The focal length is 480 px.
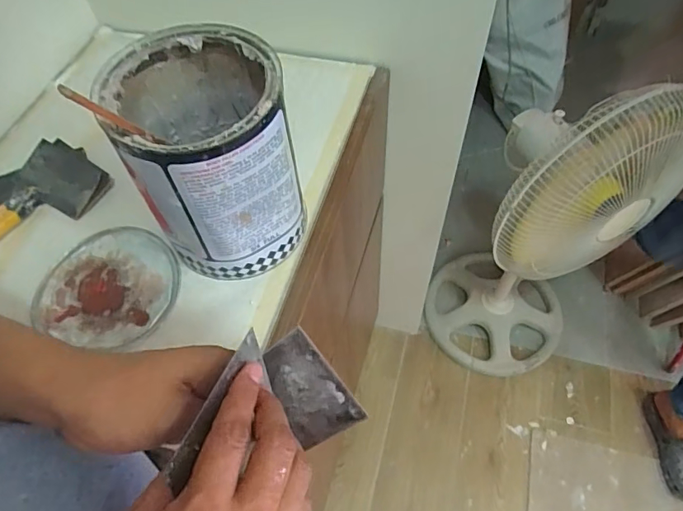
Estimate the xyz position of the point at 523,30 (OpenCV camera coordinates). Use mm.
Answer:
(613, -757, 1600)

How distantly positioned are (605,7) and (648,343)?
1761 millimetres

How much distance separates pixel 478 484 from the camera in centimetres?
127.8

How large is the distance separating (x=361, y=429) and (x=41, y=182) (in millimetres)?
1071

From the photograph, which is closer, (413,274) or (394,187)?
(394,187)

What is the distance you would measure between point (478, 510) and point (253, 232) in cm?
112.7

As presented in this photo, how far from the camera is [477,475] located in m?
1.290

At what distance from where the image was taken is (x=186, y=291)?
530 mm

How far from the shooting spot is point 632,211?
0.830 meters

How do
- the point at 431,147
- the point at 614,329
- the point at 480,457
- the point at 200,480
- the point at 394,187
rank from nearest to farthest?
the point at 200,480, the point at 431,147, the point at 394,187, the point at 480,457, the point at 614,329

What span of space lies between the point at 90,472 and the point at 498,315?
131.5 centimetres

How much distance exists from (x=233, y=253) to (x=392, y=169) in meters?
0.731

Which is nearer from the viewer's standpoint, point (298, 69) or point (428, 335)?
point (298, 69)

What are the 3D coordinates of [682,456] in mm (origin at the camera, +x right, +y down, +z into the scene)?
(875, 515, 1218)

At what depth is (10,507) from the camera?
0.820ft

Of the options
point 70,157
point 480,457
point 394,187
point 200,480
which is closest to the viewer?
point 200,480

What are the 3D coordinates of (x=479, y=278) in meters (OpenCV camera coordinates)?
(0.447, 0.073, 1.536)

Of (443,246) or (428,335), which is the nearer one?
(428,335)

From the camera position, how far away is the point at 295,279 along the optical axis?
52.7cm

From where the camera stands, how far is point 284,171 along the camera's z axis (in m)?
0.445

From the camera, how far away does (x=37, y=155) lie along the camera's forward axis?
0.612 meters

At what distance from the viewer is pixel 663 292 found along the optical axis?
1425mm

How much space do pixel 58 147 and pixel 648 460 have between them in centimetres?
153.1
